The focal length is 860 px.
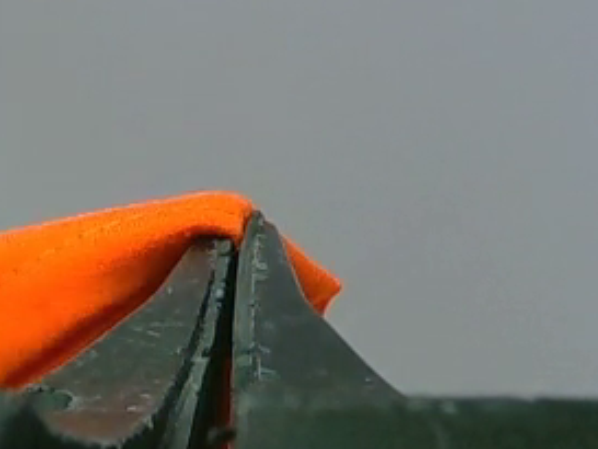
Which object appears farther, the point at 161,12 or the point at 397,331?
the point at 397,331

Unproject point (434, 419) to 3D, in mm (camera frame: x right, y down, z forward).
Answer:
(5, 7, 34)

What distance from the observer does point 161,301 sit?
4.19 inches

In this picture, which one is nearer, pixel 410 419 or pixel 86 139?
pixel 410 419

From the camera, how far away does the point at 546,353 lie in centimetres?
84.2

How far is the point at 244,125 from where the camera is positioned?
28.05 inches

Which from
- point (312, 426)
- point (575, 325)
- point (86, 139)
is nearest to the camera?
point (312, 426)

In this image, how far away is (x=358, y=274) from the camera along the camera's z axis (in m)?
0.806

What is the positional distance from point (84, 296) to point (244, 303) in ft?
0.165

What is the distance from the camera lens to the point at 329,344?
93 mm

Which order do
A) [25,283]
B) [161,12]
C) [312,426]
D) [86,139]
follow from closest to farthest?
[312,426] < [25,283] < [161,12] < [86,139]

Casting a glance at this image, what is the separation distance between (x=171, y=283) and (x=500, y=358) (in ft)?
2.563

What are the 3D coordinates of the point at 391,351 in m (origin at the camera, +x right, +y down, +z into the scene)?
(0.089, 0.123, 0.869)

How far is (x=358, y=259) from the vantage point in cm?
79.4

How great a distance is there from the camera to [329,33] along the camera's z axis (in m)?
0.645

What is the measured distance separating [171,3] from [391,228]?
27.5cm

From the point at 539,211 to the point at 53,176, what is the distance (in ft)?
1.403

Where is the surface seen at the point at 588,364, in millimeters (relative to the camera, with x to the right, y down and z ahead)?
(273, 131, 843)

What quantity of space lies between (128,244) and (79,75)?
1.939 ft

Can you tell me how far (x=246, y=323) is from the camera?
9.9 cm

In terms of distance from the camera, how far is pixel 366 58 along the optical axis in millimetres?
656

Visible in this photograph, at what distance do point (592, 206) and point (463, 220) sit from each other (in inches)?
4.16
